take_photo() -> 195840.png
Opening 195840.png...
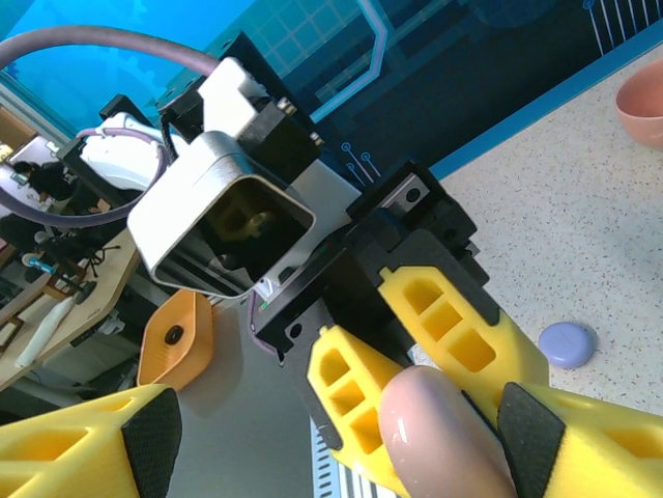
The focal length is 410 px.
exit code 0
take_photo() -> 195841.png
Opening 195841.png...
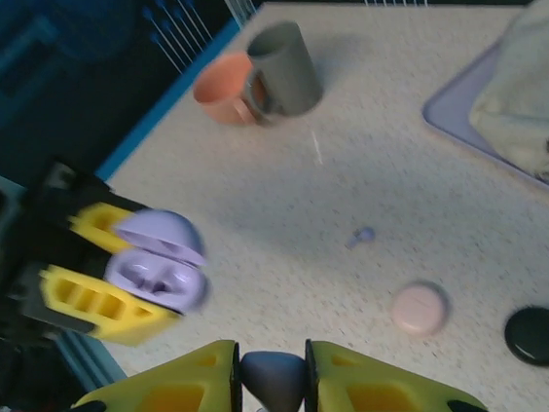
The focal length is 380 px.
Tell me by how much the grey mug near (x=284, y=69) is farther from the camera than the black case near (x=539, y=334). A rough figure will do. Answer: around 9 inches
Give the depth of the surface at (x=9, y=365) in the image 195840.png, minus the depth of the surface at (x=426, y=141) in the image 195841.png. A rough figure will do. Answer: 49 inches
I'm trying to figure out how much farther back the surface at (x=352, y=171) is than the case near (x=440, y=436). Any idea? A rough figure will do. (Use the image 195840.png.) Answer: around 28 inches
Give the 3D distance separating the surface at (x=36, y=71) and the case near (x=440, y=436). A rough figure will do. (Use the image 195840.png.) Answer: around 35 inches
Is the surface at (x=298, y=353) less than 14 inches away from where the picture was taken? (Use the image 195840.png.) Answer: yes
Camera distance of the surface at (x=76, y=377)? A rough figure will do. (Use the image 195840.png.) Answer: around 92 inches
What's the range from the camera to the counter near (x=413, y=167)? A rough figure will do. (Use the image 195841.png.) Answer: around 18 inches
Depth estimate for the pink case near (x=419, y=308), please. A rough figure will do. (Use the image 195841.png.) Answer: around 14 inches
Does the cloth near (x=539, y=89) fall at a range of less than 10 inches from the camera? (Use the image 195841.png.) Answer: no
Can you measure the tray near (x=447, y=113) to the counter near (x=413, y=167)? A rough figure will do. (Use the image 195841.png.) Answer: around 3 inches
